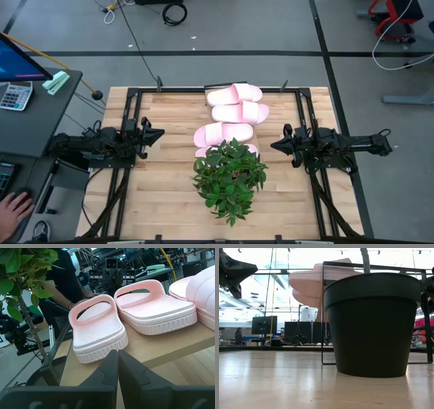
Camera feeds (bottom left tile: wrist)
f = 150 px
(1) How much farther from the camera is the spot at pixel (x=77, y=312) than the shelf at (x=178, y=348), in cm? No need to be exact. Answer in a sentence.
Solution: Relative to the shelf at (x=178, y=348), the spot at pixel (x=77, y=312) is further back by 11cm.
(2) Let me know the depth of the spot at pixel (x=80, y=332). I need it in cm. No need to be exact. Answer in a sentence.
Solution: From the viewpoint of this photo, the spot at pixel (x=80, y=332) is 23cm away.
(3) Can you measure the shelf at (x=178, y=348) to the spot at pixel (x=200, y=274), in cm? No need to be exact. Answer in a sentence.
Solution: The shelf at (x=178, y=348) and the spot at pixel (x=200, y=274) are 11cm apart.
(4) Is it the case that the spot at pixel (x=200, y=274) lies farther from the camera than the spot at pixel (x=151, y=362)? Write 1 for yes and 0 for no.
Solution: 1
